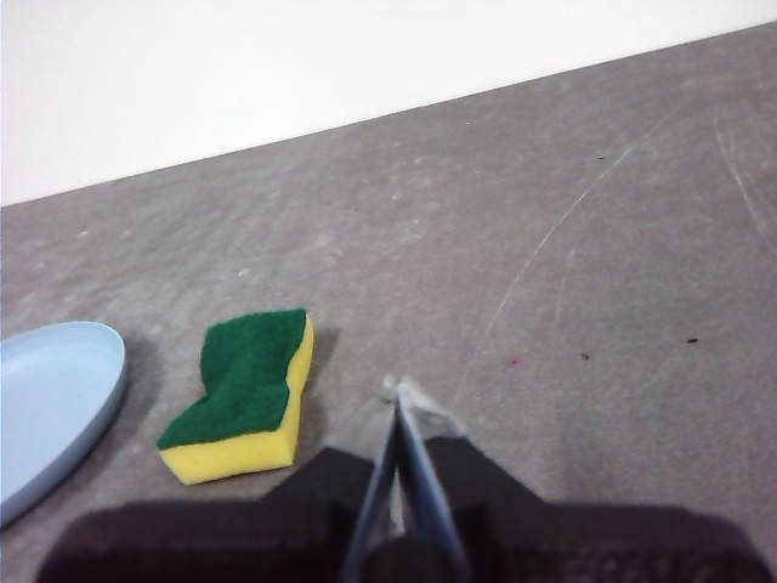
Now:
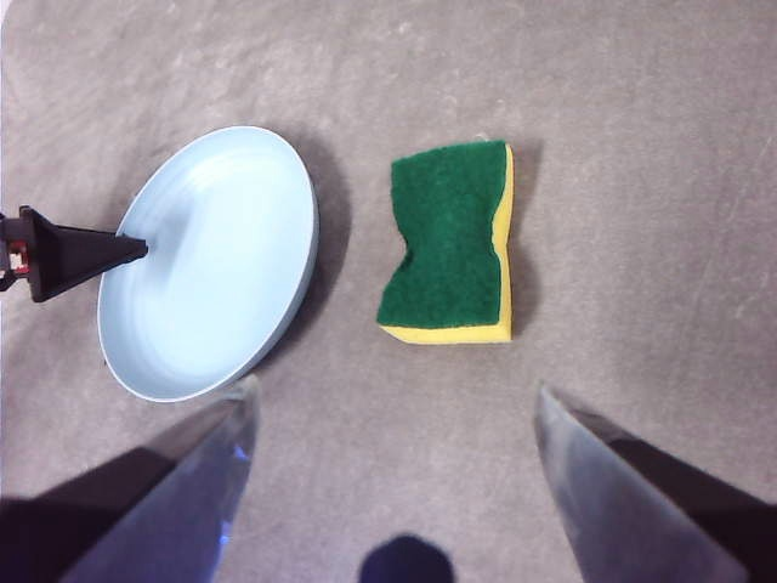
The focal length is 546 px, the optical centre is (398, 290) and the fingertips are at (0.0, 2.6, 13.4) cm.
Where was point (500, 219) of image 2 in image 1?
[296, 366]
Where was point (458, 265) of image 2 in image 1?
[250, 386]
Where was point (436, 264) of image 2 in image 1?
[229, 388]
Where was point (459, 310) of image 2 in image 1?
[243, 419]
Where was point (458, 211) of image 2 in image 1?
[258, 352]
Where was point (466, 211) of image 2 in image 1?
[265, 353]
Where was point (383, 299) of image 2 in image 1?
[169, 425]
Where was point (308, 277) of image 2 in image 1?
[96, 433]
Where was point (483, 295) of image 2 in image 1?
[268, 406]
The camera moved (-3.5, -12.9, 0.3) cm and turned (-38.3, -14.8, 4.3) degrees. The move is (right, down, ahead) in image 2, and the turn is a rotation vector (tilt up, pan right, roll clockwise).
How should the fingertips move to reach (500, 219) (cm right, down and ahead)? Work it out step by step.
Match in image 1: (296, 366)
Lens distortion: small
With the camera's turn undone = (296, 366) rotated by (38.3, 14.8, -4.3) degrees = (431, -27)
Parallax in y = -27 − 219 = -246 px
Pixels from centre = -27 − 290 = -317 px
Depth = (focal length × move down − pixels from centre × move ahead) / parallax = (546 × (-12.9) − (-317) × 0.3) / (-246) = (-7043.4 − (-95.1)) / (-246) = -6948.3 / (-246) = 28.2 cm
Right of the camera = (x − centre x) × depth / focal length = (500 − 398) × 28.2 / 546 = 5.3 cm
Down from the camera = (y − centre y) × depth / focal length = (219 − 290) × 28.2 / 546 = -3.7 cm
Offset = (right, down, depth) − fingertips = (5.3, -3.7, 28.2) − (0.0, 2.6, 13.4) = (5.3, -6.3, 14.8) cm
Is that point where the fingertips would close? no
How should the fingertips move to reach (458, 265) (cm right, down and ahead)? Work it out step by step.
Match in image 1: (250, 386)
Lens distortion: small
With the camera's turn undone = (250, 386) rotated by (38.3, 14.8, -4.3) degrees = (385, 4)
Parallax in y = 4 − 265 = -261 px
Pixels from centre = 4 − 290 = -286 px
Depth = (focal length × move down − pixels from centre × move ahead) / parallax = (546 × (-12.9) − (-286) × 0.3) / (-261) = (-7043.4 − (-85.8)) / (-261) = -6957.6 / (-261) = 26.7 cm
Right of the camera = (x − centre x) × depth / focal length = (458 − 398) × 26.7 / 546 = 2.9 cm
Down from the camera = (y − centre y) × depth / focal length = (265 − 290) × 26.7 / 546 = -1.2 cm
Offset = (right, down, depth) − fingertips = (2.9, -1.2, 26.7) − (0.0, 2.6, 13.4) = (2.9, -3.8, 13.3) cm
Is that point where the fingertips would close? no
